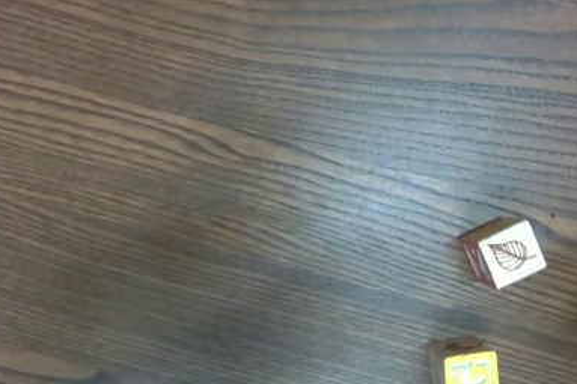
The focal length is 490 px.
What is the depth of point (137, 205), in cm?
29.2
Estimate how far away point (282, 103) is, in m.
0.289
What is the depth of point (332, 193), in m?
0.294
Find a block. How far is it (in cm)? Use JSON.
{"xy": [500, 246], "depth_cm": 26.7}
